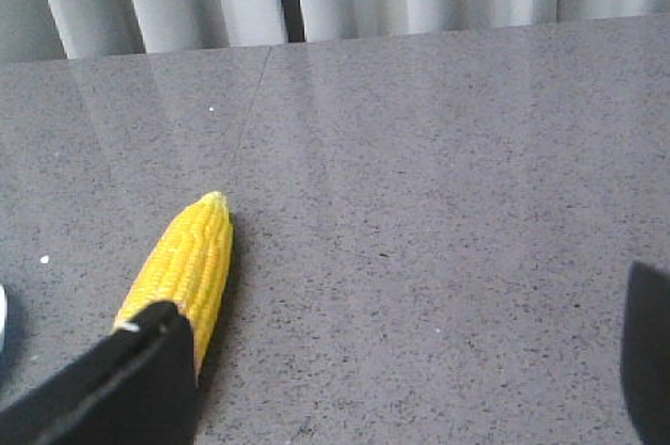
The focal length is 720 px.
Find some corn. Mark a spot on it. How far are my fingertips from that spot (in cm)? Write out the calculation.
Where the fingertips would meet: pixel (417, 346), depth ~ 11.7 cm
Corn: pixel (185, 272), depth ~ 40.1 cm
Ahead = object depth - fingertip depth = 40.1 - 11.7 = 28.4 cm
Right of the fingertips ~ -12.2 cm
Down from the fingertips ~ 3.6 cm
Total distance = sqrt(ahead**2 + right**2 + down**2) = sqrt(28.4**2 + (-12.2)**2 + 3.6**2) = 31.1 cm
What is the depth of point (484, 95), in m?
0.65
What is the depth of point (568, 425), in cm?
35.3
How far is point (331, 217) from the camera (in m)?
0.51
